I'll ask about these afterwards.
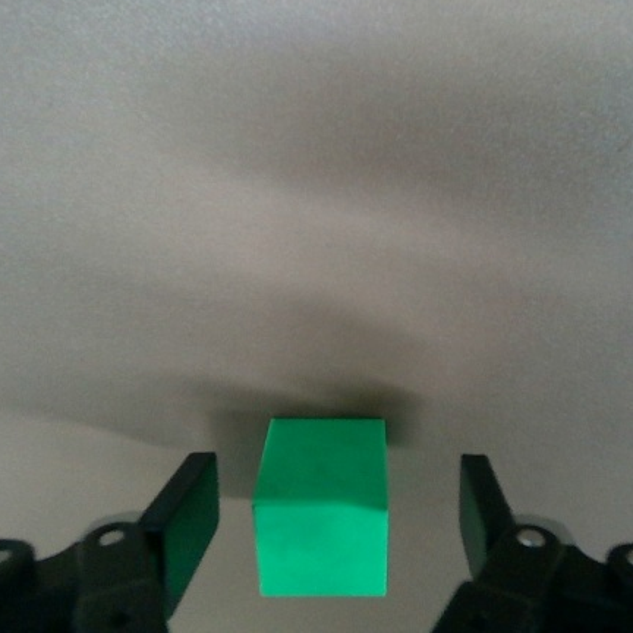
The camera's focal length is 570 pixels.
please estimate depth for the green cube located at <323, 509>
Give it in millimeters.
135
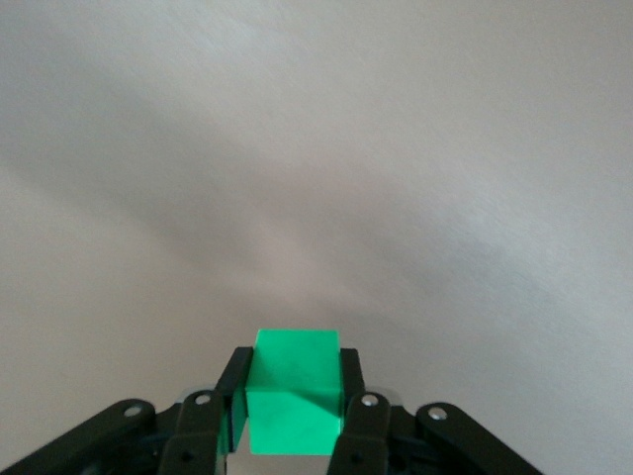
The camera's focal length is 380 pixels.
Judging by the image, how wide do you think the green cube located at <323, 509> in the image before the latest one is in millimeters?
32
